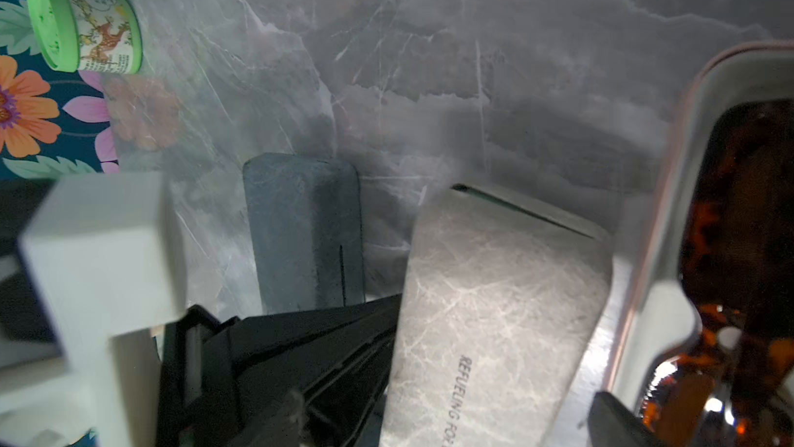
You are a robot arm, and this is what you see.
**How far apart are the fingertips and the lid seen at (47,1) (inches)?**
15.6

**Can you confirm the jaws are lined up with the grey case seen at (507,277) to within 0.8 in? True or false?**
false

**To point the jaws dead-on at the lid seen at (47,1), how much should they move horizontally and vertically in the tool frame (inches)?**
left by 11.8 and up by 4.7

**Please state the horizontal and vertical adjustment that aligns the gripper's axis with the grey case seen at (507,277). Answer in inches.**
right by 0.9 and up by 1.2

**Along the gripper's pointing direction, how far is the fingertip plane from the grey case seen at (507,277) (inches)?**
0.7

